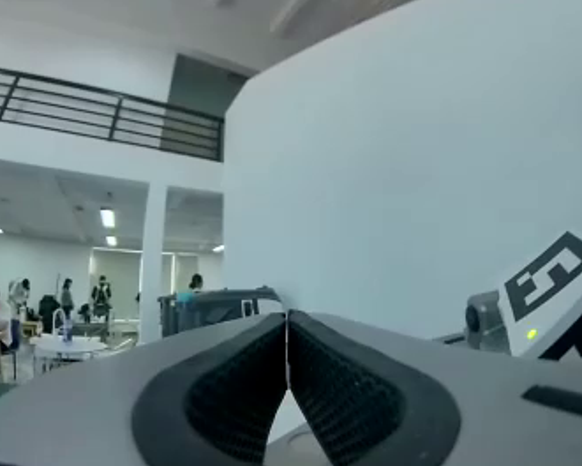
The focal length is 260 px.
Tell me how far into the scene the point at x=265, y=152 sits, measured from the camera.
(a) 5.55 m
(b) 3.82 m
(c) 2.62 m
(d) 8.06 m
c
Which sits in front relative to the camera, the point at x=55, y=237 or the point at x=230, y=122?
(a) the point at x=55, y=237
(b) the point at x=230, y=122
b
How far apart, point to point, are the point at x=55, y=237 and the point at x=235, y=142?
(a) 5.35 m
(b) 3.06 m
a
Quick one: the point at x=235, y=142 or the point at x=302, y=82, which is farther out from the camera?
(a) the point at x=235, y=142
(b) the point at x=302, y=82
a
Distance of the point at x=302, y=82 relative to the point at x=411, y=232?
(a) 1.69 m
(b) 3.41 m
a
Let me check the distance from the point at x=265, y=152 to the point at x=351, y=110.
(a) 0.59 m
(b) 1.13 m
b
